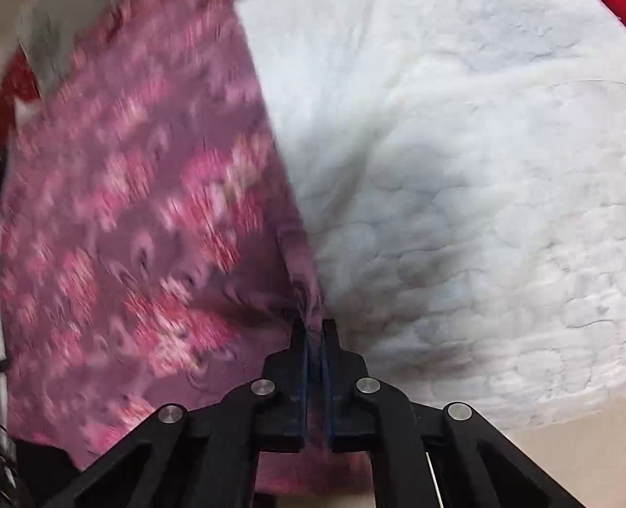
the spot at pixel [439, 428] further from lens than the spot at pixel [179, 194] no
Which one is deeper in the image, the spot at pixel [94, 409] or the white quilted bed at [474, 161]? the spot at pixel [94, 409]
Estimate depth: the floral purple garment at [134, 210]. 5.8 inches
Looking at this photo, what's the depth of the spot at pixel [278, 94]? 5.3 inches
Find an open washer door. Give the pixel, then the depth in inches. open washer door not visible
